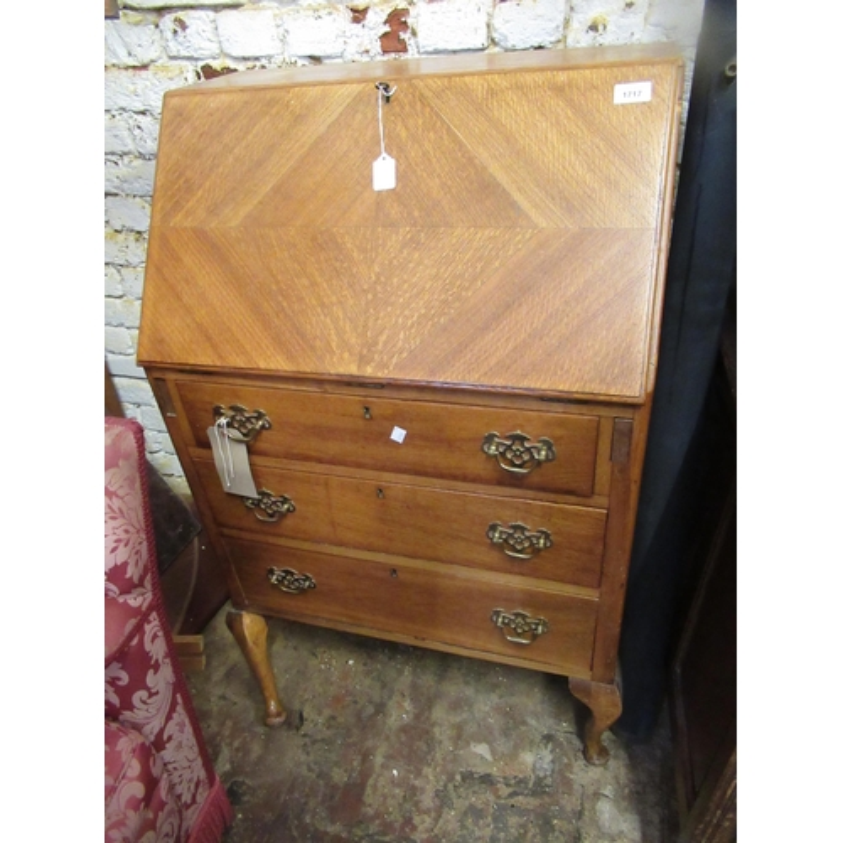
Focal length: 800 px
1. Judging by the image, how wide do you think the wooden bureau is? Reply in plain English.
I'd put it at 0.727 metres.
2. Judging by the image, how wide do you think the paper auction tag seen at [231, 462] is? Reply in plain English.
I'd say 0.055 metres.
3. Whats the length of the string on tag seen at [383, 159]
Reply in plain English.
close to 0.147 metres
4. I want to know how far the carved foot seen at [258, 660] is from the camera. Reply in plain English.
About 1.495 metres.
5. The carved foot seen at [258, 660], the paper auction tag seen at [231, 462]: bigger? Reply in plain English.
That's the carved foot.
